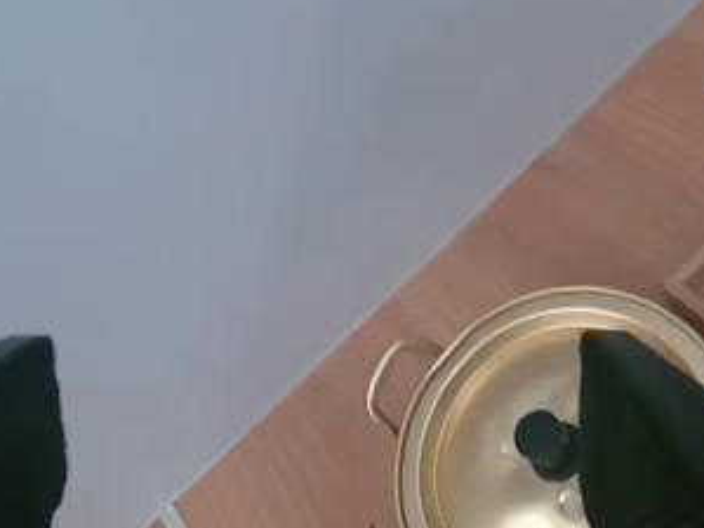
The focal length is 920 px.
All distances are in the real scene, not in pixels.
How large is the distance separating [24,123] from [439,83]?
0.773ft

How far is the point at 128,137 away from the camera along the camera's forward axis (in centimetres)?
45.5

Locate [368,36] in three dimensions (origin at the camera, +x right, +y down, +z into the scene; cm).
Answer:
(0.9, -12.4, 49.1)

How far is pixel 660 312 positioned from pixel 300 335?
0.250 meters

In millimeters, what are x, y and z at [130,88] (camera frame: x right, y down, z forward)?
(-105, -84, 439)

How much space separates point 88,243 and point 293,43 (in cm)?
14.7

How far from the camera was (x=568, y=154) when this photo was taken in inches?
23.79

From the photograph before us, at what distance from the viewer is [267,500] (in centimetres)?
59.8

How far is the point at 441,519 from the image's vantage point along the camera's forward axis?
45.6 cm

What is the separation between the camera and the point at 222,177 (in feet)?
1.640

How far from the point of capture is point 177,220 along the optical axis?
502mm

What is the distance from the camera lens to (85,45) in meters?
0.415

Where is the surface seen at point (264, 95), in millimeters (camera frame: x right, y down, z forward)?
(-46, -89, 481)

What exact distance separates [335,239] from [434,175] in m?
0.075

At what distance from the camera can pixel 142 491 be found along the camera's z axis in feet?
2.024

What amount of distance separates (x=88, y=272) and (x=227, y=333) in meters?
0.108

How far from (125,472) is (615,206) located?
34.8cm

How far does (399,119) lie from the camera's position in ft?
1.768

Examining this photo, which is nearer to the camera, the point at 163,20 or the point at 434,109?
the point at 163,20

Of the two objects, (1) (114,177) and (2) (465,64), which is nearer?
(1) (114,177)

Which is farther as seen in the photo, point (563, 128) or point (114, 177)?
point (563, 128)
